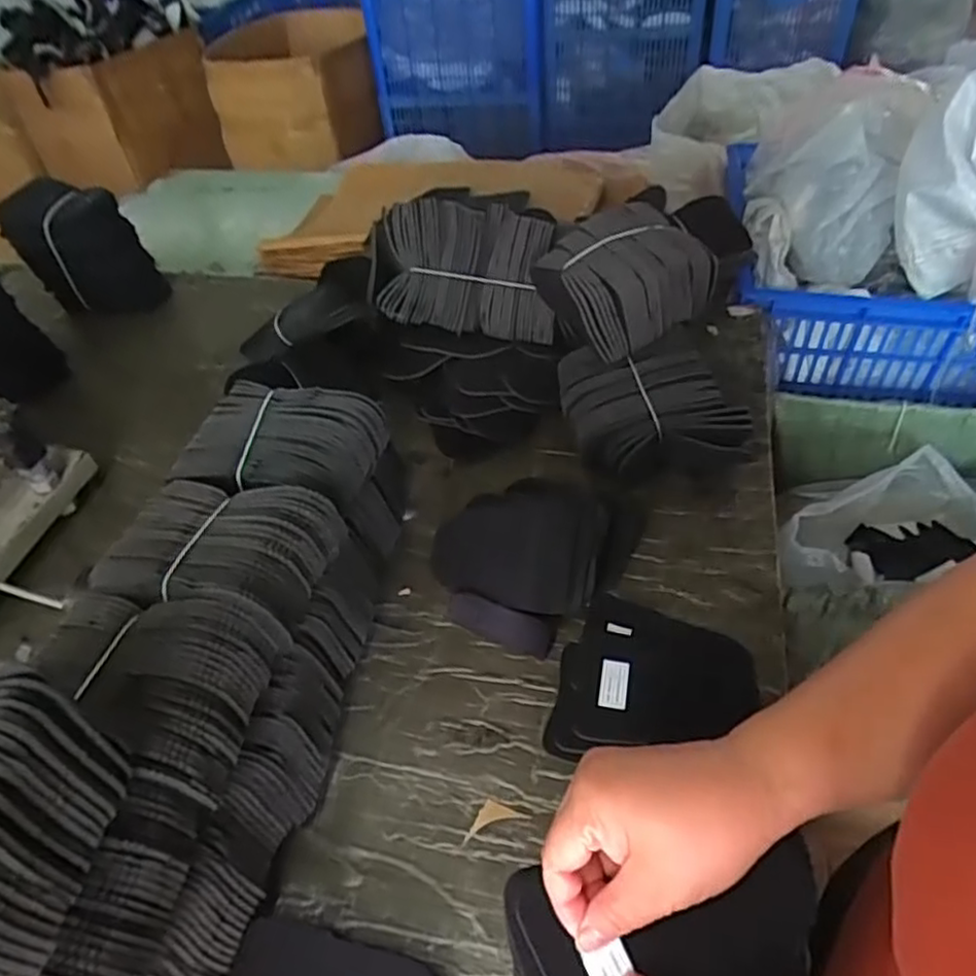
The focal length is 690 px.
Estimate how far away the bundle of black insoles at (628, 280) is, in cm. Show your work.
Edge pixels: (554, 316), (733, 214)
Physical size ≈ 22.0 cm
Apparent size = √((733 − 554)² + (316 − 214)²) = 206 px
Depth = focal length × physical size / apparent size = 690 × 22.0 / 206 = 73.7 cm
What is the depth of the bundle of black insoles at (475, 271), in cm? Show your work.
Edge pixels: (370, 238), (554, 238)
Physical size ≈ 22.1 cm
Apparent size = 554 − 370 = 184 px
Depth = focal length × physical size / apparent size = 690 × 22.1 / 184 = 82.9 cm
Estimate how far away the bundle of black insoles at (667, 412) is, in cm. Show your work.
Edge pixels: (561, 409), (749, 410)
Physical size ≈ 19.4 cm
Apparent size = √((749 − 561)² + (410 − 409)²) = 188 px
Depth = focal length × physical size / apparent size = 690 × 19.4 / 188 = 71.2 cm
